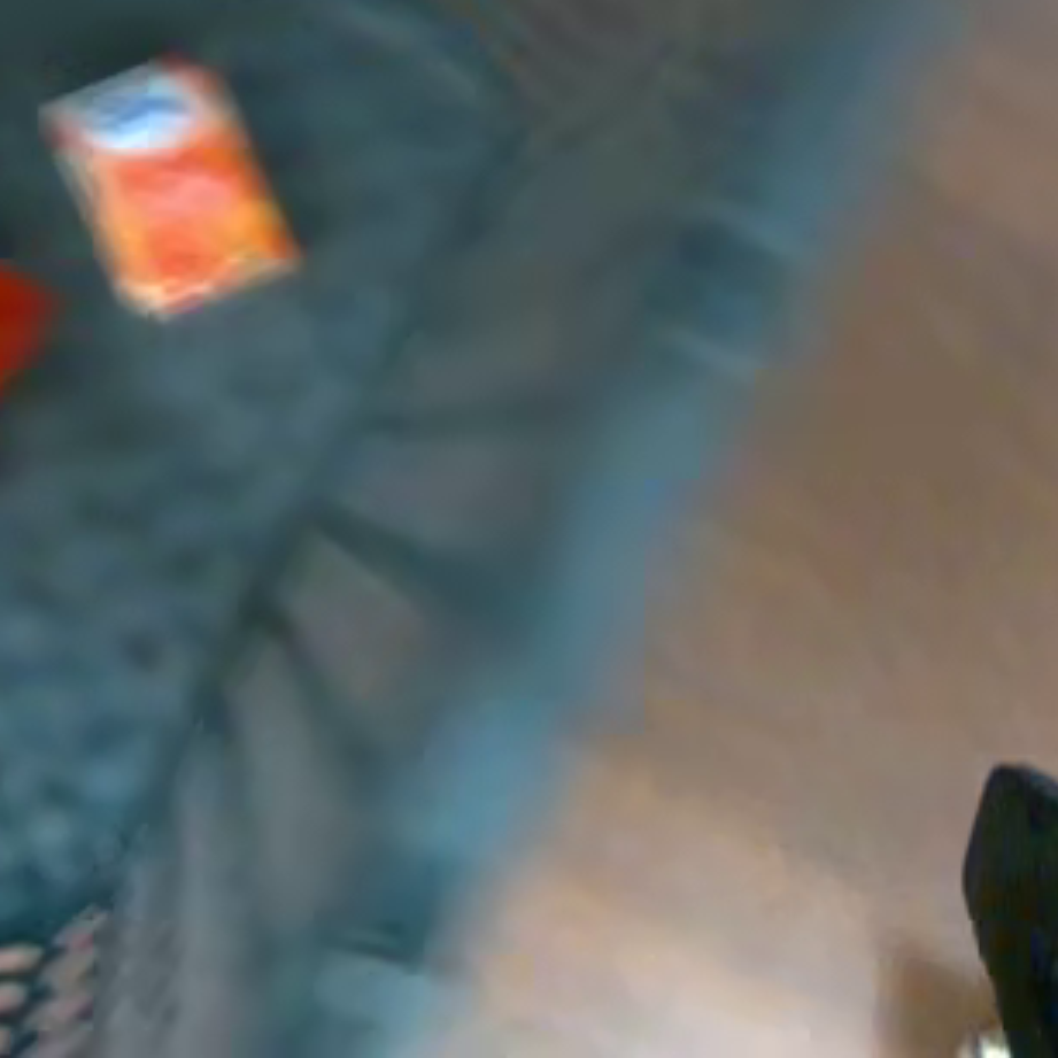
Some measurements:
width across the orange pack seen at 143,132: 59 millimetres
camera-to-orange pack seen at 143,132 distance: 377 millimetres
